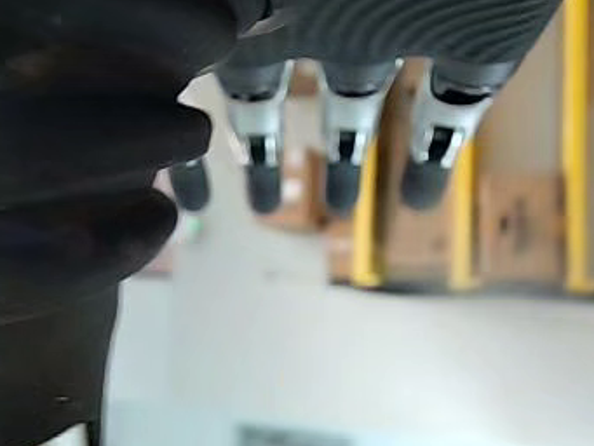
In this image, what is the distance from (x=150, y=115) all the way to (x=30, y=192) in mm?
14

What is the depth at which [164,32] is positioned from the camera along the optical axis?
5.0 cm

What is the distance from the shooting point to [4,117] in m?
0.044

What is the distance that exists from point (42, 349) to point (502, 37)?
0.077 meters

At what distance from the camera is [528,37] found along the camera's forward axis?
93mm

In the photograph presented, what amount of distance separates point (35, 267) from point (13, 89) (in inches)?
0.69

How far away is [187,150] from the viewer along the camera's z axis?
61 millimetres

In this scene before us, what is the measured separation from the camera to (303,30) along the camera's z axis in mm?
77

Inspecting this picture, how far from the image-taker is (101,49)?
47 millimetres

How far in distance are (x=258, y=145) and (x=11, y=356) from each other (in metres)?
0.093

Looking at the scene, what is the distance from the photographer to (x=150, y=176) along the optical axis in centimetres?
6.6

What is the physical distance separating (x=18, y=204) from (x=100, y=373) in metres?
0.030

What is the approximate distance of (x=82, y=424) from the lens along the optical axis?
0.215 ft

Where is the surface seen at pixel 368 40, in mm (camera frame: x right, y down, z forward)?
(10, -25, 75)

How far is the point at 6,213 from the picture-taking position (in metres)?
0.050

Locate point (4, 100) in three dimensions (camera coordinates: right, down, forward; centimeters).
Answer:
(-2.5, -1.0, 4.4)

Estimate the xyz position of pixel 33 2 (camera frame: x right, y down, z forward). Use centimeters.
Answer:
(-2.0, -1.7, 4.1)

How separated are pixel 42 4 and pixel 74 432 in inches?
2.00
